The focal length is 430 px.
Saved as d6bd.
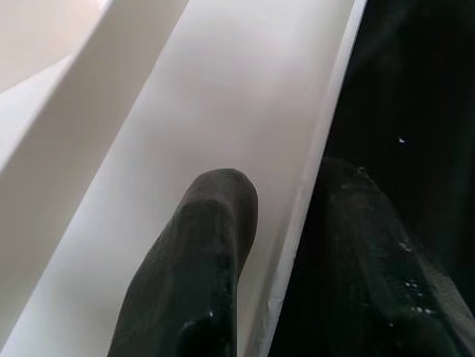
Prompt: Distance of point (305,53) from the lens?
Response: 158 millimetres

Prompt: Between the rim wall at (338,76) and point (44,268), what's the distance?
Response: 95 millimetres

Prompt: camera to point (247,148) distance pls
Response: 140 millimetres

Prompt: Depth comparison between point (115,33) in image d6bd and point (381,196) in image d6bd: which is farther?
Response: Point (115,33) in image d6bd

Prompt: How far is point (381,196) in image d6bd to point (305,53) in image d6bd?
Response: 95 millimetres

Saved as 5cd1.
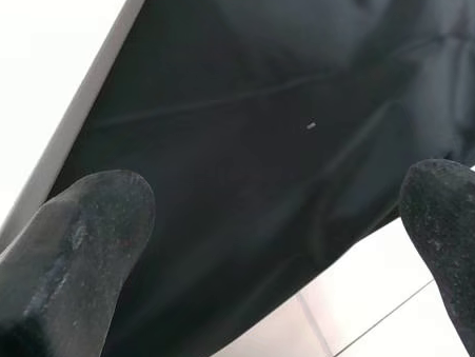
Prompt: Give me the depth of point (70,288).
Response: 64 millimetres

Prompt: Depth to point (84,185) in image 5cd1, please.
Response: 82 millimetres

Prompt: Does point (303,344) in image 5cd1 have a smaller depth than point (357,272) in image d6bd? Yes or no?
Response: No

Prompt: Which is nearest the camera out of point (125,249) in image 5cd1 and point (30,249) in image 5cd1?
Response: Point (30,249) in image 5cd1

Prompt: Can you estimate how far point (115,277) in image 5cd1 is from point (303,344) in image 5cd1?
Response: 878 millimetres

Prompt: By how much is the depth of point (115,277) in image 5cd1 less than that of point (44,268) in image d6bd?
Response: 39 millimetres

